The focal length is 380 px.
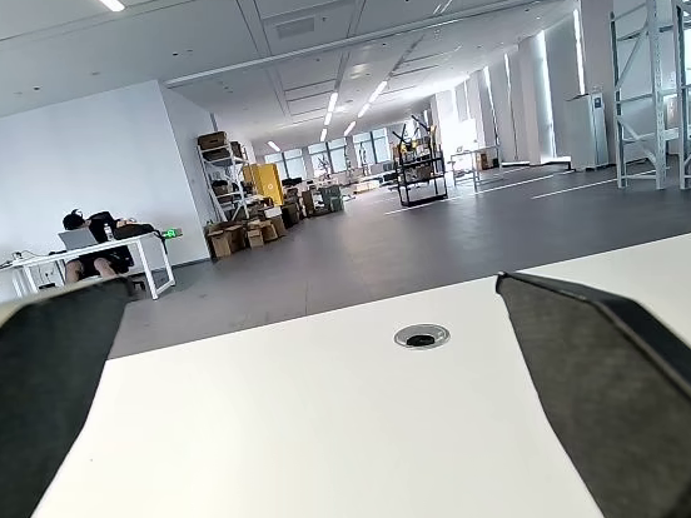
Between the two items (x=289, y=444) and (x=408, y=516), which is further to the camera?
(x=289, y=444)

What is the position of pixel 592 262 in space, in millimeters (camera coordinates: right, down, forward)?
(371, 5, 575)

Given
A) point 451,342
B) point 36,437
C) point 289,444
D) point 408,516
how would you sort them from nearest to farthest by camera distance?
point 36,437 → point 408,516 → point 289,444 → point 451,342

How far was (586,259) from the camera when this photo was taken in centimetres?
58.2

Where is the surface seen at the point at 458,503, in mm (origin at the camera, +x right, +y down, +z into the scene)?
(69, 148, 224)

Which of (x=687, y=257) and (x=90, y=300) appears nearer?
(x=90, y=300)

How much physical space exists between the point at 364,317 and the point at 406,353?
0.488 ft

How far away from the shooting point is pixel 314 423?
33.5 centimetres

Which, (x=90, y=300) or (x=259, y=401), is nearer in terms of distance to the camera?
(x=90, y=300)

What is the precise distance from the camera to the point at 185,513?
0.841ft

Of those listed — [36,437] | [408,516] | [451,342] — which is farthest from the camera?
[451,342]

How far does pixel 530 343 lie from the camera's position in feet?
0.27

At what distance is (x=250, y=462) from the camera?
0.30m

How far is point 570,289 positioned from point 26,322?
0.10 m

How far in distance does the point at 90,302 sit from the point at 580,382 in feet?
0.32

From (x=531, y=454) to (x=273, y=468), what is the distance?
18.6cm

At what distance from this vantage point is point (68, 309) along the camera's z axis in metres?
0.07

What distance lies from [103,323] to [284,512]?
22.1cm

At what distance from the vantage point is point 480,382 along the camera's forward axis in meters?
0.35

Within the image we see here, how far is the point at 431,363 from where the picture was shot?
0.40 metres

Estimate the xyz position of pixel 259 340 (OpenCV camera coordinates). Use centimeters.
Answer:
(-13.0, 12.5, 56.7)

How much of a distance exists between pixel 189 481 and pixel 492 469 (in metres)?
0.23

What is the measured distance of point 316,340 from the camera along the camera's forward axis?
52.2 centimetres
